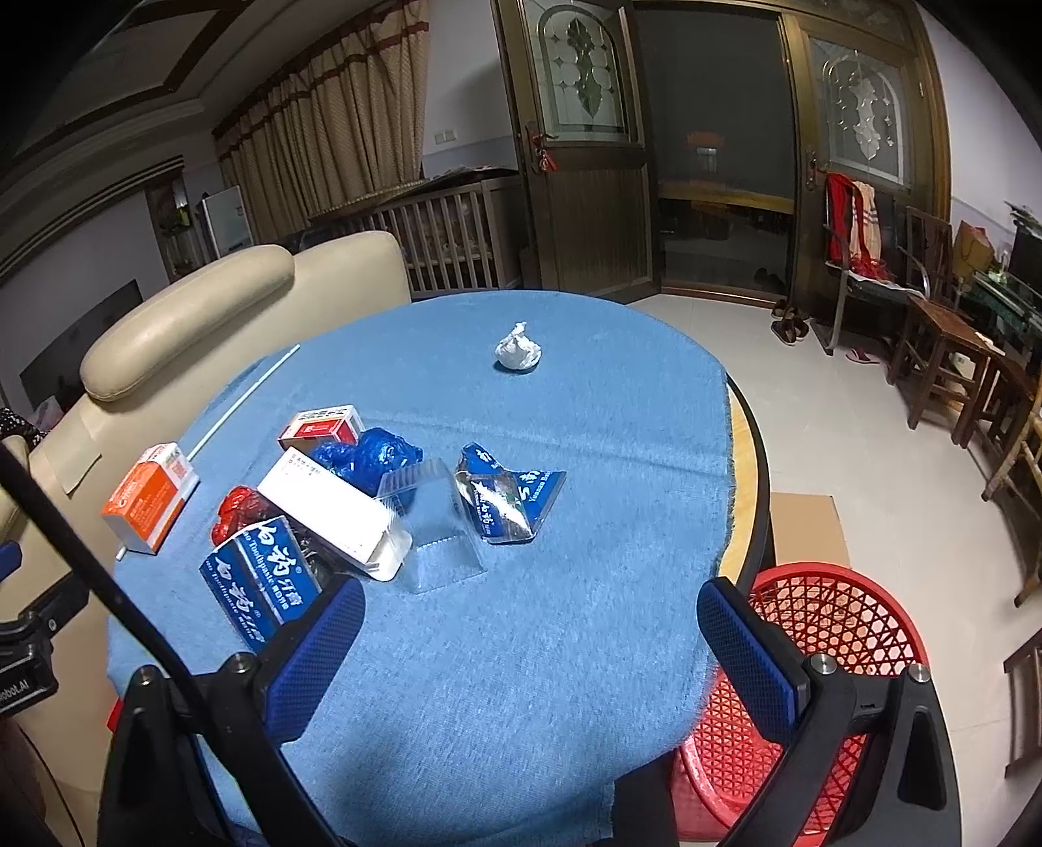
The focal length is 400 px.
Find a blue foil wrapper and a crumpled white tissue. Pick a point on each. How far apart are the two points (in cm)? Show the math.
Blue foil wrapper: pixel (508, 494), depth ~ 29.5 cm
Crumpled white tissue: pixel (517, 350), depth ~ 45.5 cm
Offset across the image ~ 15.3 cm
Depth offset = 45.5 - 29.5 = 16.0 cm
Distance = sqrt(offset across the image**2 + depth offset**2) = sqrt(15.3**2 + 16.0**2) = 22.1 cm
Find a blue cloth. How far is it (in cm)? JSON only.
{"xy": [586, 417], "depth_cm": 39.0}
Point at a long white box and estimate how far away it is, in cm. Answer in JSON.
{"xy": [332, 512], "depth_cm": 26.0}
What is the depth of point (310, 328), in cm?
78.7
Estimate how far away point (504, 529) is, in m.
0.285
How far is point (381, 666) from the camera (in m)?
0.220
